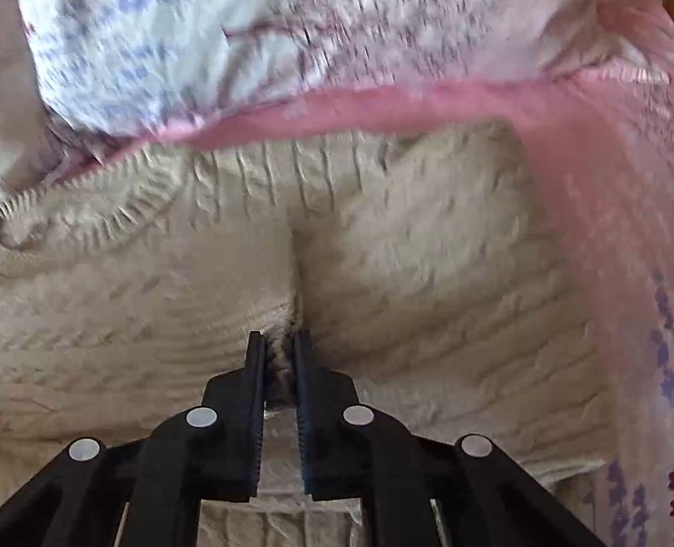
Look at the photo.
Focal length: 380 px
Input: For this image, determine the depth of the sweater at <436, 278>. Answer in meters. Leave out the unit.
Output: 0.130
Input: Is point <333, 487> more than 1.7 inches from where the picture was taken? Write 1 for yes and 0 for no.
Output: 1
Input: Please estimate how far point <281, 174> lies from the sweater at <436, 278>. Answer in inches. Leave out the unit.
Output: 4.0
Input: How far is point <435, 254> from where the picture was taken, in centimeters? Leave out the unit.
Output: 13.3
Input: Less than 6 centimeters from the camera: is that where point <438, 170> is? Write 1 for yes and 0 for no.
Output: 0
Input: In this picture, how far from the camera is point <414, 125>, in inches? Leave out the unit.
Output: 8.0
